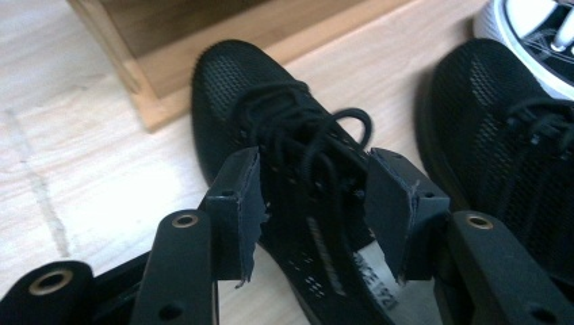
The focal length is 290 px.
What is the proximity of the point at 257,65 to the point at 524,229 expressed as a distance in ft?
0.650

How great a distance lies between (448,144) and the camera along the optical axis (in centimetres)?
22.0

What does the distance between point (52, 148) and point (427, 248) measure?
0.290 meters

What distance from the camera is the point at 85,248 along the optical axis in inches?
8.47

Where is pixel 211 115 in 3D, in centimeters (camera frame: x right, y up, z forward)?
(-5.3, 3.3, 20.7)

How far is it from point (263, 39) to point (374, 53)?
0.369ft

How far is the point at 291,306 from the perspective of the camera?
0.205m

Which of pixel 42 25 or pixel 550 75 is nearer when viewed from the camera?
pixel 550 75

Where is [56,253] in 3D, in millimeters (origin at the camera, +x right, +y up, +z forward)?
(-169, -67, 213)

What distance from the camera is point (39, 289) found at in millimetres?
55

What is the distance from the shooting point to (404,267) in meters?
0.080

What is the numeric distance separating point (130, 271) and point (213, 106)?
0.508 feet

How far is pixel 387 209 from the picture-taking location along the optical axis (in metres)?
0.087

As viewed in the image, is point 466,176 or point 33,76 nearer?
point 466,176

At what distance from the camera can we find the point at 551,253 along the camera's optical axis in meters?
0.153

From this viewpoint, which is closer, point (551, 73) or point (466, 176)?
point (466, 176)

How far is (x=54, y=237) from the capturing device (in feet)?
0.713

